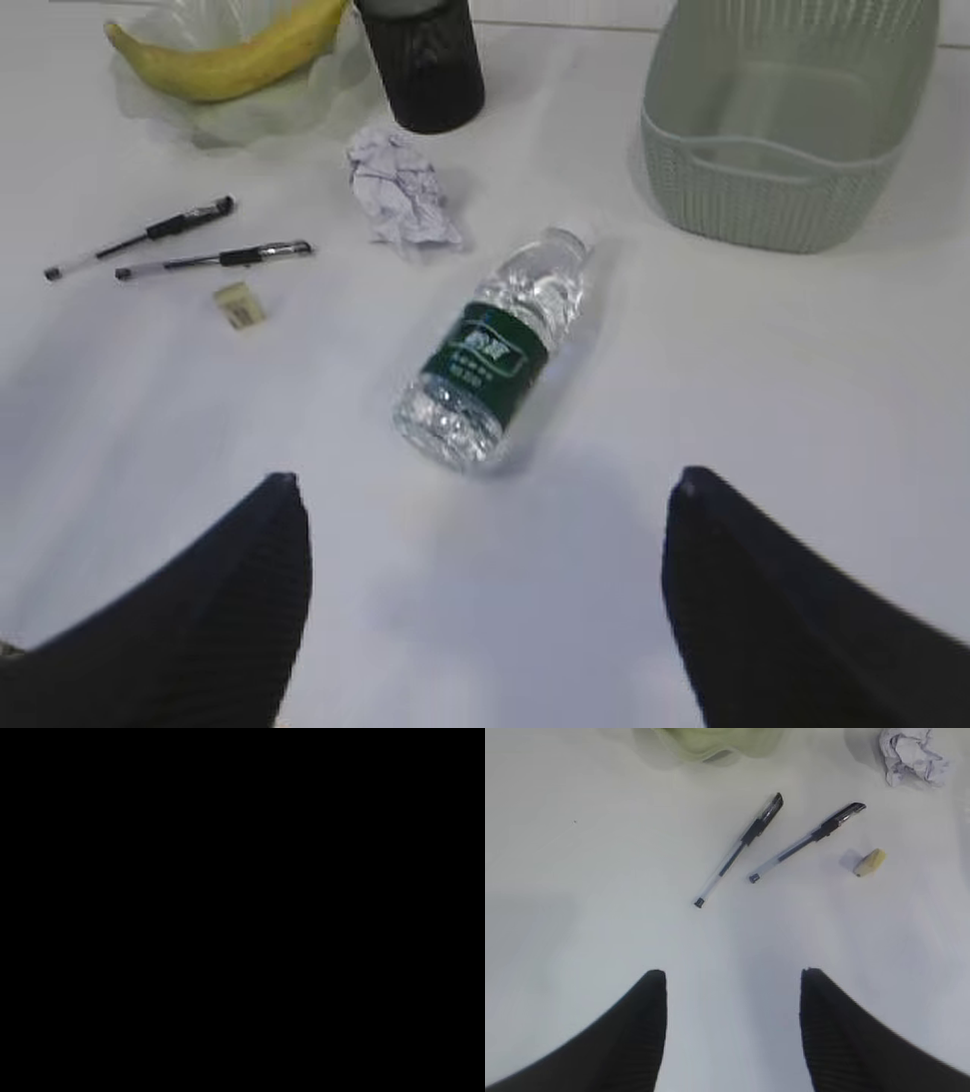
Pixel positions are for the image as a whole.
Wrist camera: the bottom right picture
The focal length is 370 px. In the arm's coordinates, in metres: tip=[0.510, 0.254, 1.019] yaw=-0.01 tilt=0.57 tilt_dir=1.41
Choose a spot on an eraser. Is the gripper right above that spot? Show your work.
Eraser: pixel (870, 861)
Where the gripper would land: (705, 979)
Gap right in the picture ≈ 0.159 m
Gap up in the picture ≈ 0.116 m
Picture right, in the arm's axes = (cos(yaw), sin(yaw)) = (cos(-0.01), sin(-0.01)) = (1.000, -0.010)
Picture up, in the arm's axes = (-sin(yaw), cos(yaw)) = (0.010, 1.000)
Move = gap right * picture right + gap up * picture up = 0.159 * (1.000, -0.010) + 0.116 * (0.010, 1.000) = (0.160, 0.114) m
New position = tip + move = (0.510, 0.254) + (0.160, 0.114) = (0.670, 0.368) m
Length of the move = sqrt(0.160^2 + 0.114^2) = 0.196 m
Lined up (within 0.02 m)? 0.196 >= 0.02, so no
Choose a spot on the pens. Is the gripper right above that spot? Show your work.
Pens: pixel (738, 848)
Where the gripper would land: (705, 979)
Gap right in the picture ≈ 0.031 m
Gap up in the picture ≈ 0.133 m
Picture right, in the arm's axes = (cos(yaw), sin(yaw)) = (cos(-0.01), sin(-0.01)) = (1.000, -0.010)
Picture up, in the arm's axes = (-sin(yaw), cos(yaw)) = (0.010, 1.000)
Move = gap right * picture right + gap up * picture up = 0.031 * (1.000, -0.010) + 0.133 * (0.010, 1.000) = (0.032, 0.133) m
New position = tip + move = (0.510, 0.254) + (0.032, 0.133) = (0.542, 0.387) m
Length of the move = sqrt(0.032^2 + 0.133^2) = 0.137 m
Lined up (within 0.02 m)? 0.137 >= 0.02, so no
